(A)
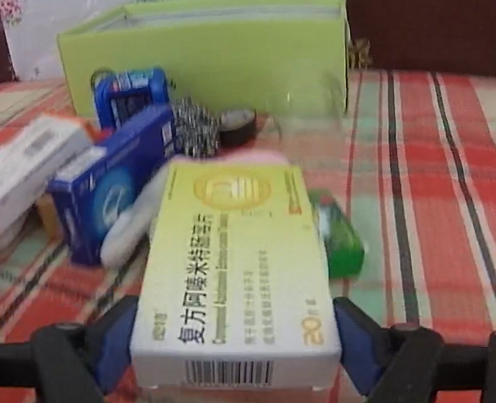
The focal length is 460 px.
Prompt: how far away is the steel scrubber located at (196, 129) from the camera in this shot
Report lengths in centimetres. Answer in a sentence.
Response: It's about 33.5 cm away.

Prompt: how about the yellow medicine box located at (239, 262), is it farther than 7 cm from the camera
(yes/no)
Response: Yes

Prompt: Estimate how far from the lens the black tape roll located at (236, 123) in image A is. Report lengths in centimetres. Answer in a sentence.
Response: I'd say 36.7 cm.

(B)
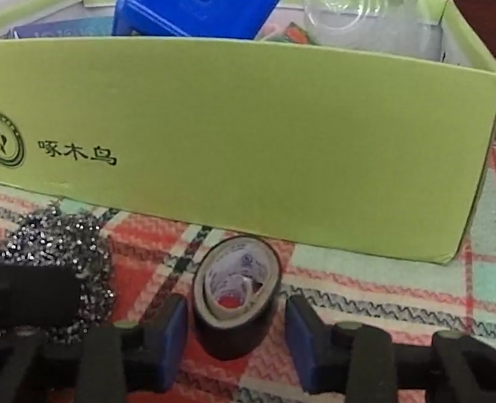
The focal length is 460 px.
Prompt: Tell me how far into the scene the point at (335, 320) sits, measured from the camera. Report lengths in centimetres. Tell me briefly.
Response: Roughly 16.7 cm from the viewpoint.

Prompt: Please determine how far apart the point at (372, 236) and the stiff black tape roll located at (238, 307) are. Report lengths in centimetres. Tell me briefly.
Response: roughly 7.3 cm

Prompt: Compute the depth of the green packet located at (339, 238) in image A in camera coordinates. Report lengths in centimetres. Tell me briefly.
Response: Roughly 23.3 cm.

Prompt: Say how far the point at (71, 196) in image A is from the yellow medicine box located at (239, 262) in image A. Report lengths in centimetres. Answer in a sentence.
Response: They're about 12.7 cm apart.

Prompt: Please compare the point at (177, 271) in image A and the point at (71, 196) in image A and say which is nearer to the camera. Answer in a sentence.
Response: The point at (177, 271) in image A is closer.

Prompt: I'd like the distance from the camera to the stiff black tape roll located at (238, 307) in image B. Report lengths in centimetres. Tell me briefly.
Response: Looks like 14.2 cm.

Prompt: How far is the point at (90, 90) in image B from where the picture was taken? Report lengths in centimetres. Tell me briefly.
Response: 18.3 cm.

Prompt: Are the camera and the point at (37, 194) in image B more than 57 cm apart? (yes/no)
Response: No

